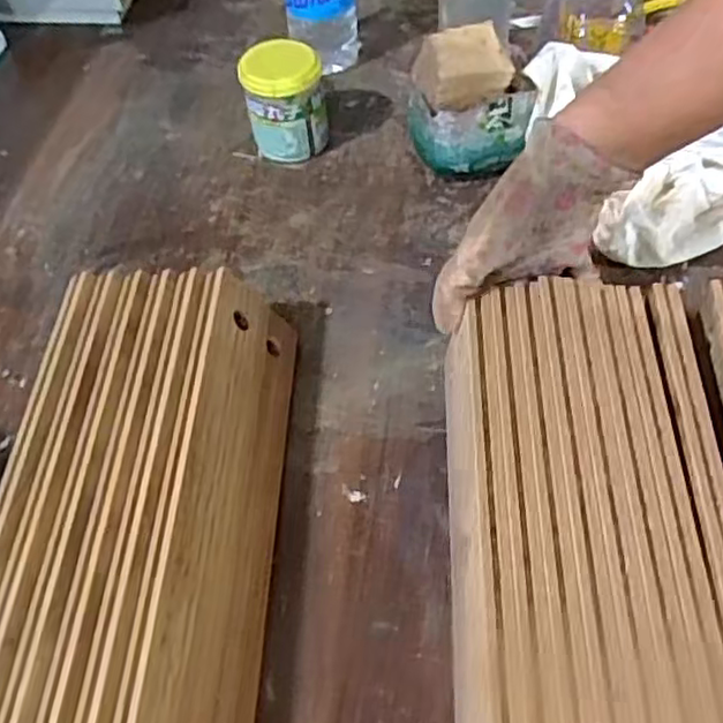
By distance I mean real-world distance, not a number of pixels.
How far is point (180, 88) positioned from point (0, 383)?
0.343 meters

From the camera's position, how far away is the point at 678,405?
388 mm

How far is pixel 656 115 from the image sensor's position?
366 mm

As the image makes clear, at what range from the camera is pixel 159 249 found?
1.973 ft

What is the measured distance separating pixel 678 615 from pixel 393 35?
2.069ft

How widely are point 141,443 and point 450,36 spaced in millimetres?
370

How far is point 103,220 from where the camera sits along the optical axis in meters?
0.613

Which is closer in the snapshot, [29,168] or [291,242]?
[291,242]

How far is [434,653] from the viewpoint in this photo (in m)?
0.390

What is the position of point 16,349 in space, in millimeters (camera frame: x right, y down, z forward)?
(-242, -5, 545)

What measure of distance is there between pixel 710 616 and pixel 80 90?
68.4cm

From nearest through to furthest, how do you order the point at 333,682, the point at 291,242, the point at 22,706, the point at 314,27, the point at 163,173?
1. the point at 22,706
2. the point at 333,682
3. the point at 291,242
4. the point at 163,173
5. the point at 314,27

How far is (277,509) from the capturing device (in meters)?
0.446

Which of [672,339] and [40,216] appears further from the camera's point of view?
[40,216]

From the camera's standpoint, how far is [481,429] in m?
0.391

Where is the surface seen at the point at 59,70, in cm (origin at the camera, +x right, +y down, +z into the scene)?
(-28.3, -27.1, 75.0)

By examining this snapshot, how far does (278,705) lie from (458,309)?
0.806 ft

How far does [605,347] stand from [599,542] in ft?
0.400

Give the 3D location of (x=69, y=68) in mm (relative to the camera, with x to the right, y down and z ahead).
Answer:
(-274, -275, 752)

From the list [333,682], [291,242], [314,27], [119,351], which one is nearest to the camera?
[333,682]

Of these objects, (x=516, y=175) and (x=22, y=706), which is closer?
(x=22, y=706)

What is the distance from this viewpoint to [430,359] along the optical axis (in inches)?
20.16

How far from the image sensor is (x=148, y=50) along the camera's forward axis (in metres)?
0.764
